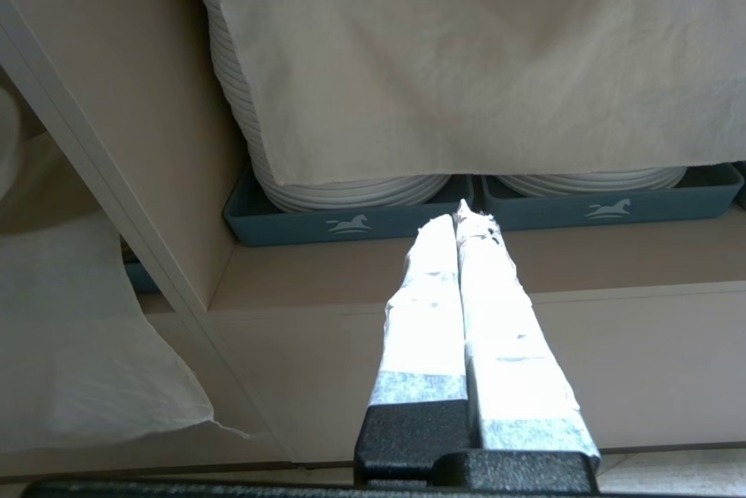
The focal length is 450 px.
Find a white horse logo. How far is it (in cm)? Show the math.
Location: (345, 227)
Edges: (328, 229), (363, 222)
Size in the image = sqrt((363 - 328)^2 + (229 - 222)^2) = 36 px
Real size: about 3.6 cm
Distance from the camera = focal length * real size / size in the image = 450 * 3.6 / 36 = 45.0 cm
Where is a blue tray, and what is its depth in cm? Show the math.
Location: (701, 196)
Edges: (484, 204), (738, 190)
Size in the image = sqrt((738 - 484)^2 + (204 - 190)^2) = 254 px
Real size: about 24.3 cm
Distance from the camera = focal length * real size / size in the image = 450 * 24.3 / 254 = 43.1 cm
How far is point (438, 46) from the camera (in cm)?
33.1
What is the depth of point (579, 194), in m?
0.43
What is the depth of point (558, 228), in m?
0.45
